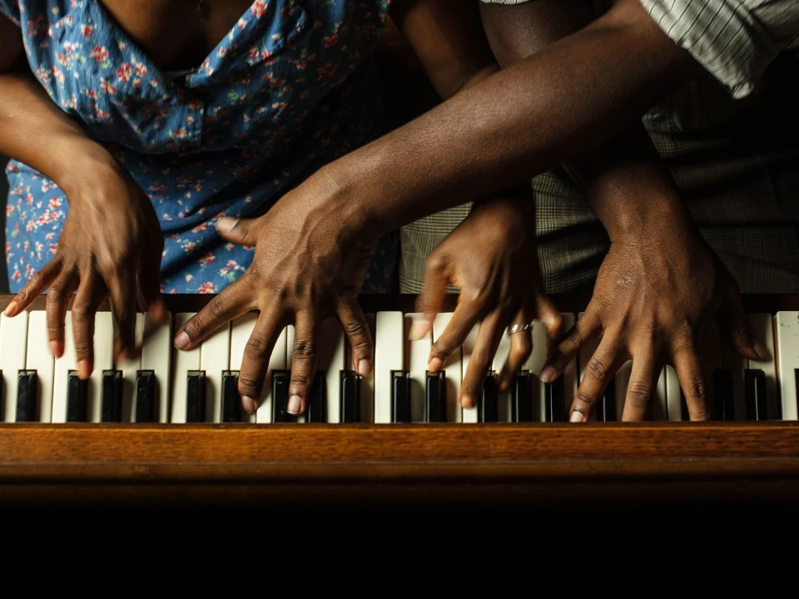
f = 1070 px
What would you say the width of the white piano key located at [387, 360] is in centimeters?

2.4

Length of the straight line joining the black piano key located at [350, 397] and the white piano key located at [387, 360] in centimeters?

4.2

